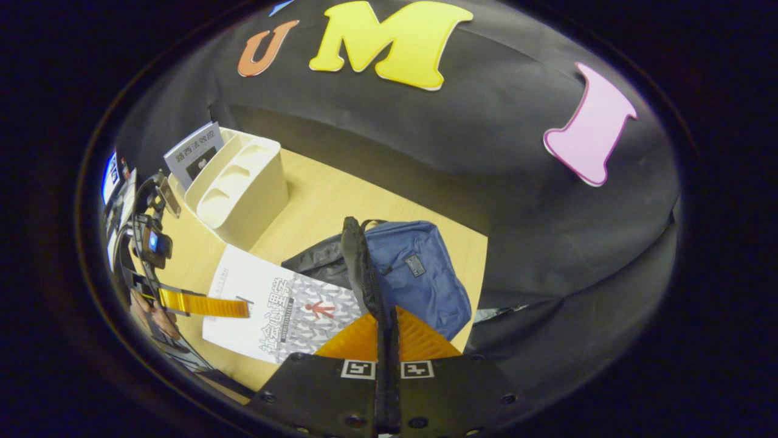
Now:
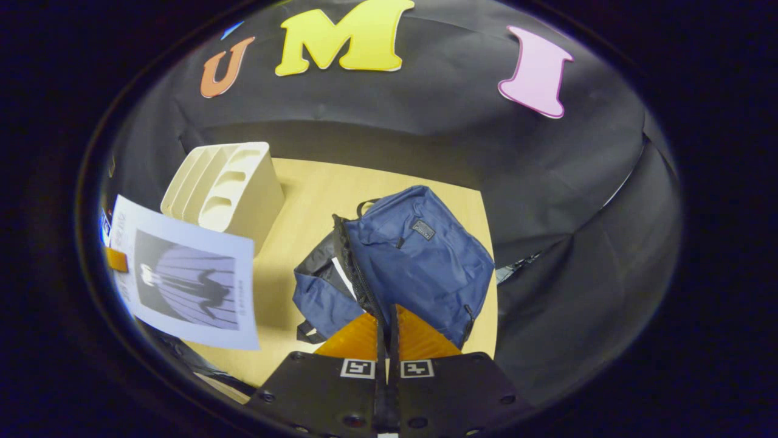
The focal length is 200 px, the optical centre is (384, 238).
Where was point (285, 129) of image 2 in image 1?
[307, 127]
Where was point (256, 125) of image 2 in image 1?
[279, 115]
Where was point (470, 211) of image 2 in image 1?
[470, 256]
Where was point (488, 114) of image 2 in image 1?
[521, 164]
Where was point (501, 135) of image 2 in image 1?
[527, 189]
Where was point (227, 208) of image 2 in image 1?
[227, 202]
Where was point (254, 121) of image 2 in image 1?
[279, 111]
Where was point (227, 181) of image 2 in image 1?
[233, 173]
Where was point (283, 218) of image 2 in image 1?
[281, 221]
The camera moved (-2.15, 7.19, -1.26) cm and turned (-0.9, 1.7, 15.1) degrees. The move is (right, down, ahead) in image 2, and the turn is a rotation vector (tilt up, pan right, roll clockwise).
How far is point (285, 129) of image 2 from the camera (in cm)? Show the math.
Match in image 1: (307, 127)
Lens distortion: too large to triangulate
Depth: about 43.5 cm
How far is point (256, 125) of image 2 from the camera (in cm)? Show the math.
Match in image 1: (279, 115)
Lens distortion: too large to triangulate
Depth: about 41.8 cm
